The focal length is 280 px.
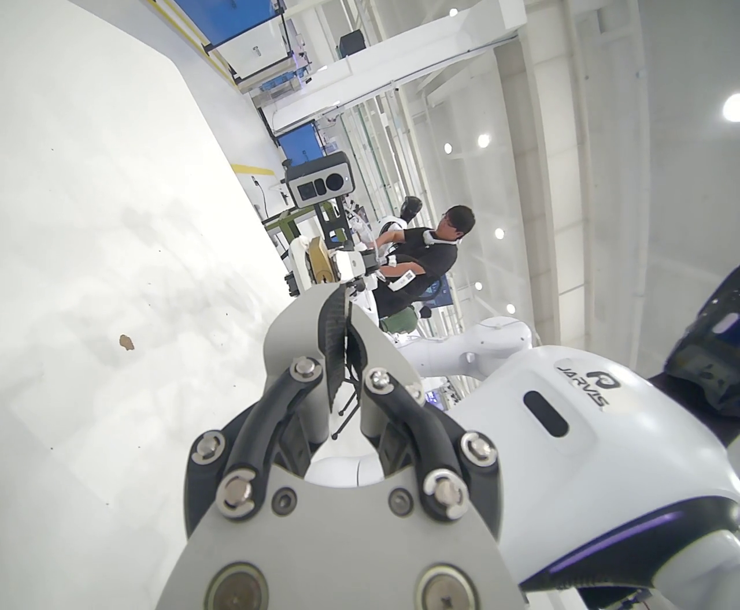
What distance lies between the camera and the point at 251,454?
66 millimetres

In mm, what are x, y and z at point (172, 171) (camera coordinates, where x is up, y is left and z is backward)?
(200, 258, -390)

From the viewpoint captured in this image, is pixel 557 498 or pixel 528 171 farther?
pixel 528 171

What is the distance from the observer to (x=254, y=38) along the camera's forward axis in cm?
345.4

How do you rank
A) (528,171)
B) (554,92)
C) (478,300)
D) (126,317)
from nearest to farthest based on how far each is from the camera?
(126,317), (554,92), (528,171), (478,300)

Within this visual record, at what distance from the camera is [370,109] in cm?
513.9

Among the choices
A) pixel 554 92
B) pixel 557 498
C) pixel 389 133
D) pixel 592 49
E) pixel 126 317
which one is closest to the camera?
pixel 126 317

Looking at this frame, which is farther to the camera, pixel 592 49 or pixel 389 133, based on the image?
pixel 389 133

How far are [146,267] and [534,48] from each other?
13.767 ft

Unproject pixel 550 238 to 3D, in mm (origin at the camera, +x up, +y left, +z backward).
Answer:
(939, -2682, -3590)

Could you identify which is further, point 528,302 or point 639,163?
point 528,302

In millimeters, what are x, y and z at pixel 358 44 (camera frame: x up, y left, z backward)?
(4091, -138, -4069)

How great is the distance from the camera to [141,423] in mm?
205

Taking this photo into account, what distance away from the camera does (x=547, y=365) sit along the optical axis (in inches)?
14.45

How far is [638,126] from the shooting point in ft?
7.68

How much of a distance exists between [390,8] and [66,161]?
240.71 inches

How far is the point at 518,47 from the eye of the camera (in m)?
2.95

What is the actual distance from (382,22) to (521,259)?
4.50 m

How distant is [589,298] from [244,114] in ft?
18.66

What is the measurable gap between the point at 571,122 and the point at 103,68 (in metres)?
4.26

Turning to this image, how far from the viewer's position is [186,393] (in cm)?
26.2

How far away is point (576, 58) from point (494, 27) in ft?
3.39

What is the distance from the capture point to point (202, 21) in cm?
279.8
